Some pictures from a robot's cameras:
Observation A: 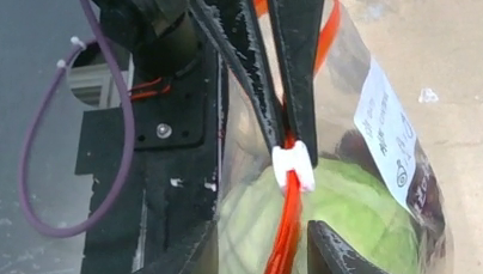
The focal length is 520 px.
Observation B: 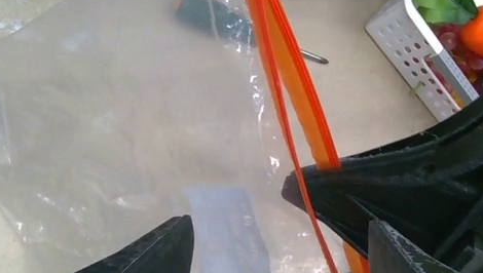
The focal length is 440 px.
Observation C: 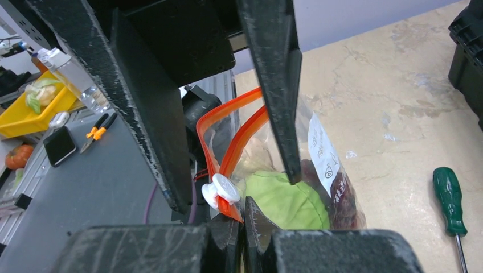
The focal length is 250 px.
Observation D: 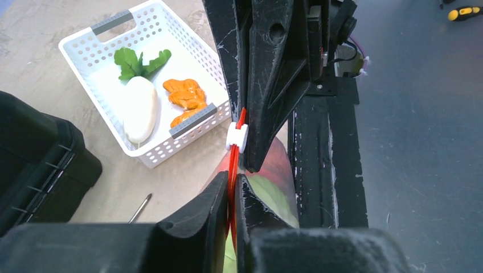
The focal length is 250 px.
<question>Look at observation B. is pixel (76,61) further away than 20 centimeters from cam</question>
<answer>Yep</answer>
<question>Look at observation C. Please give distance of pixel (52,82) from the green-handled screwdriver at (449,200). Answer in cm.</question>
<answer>Approximately 126.2 centimeters</answer>
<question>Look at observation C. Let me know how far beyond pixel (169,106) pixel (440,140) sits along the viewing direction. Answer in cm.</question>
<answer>Approximately 25.2 centimeters</answer>
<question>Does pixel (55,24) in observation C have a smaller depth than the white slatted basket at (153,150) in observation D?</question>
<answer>Yep</answer>
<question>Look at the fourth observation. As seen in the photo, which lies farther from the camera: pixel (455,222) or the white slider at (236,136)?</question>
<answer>Pixel (455,222)</answer>
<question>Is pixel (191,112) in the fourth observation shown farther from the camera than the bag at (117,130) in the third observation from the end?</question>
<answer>Yep</answer>
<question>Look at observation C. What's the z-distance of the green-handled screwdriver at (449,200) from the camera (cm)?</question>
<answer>Approximately 29.8 centimeters</answer>
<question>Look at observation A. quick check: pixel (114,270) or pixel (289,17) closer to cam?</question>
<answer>Pixel (289,17)</answer>
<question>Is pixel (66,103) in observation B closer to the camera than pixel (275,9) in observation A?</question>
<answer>Nope</answer>
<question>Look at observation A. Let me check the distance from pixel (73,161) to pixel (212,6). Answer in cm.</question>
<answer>Approximately 37.0 centimeters</answer>
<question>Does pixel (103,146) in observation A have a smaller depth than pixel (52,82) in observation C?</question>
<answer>Yep</answer>
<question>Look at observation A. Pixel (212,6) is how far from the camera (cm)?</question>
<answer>Approximately 13.9 centimeters</answer>
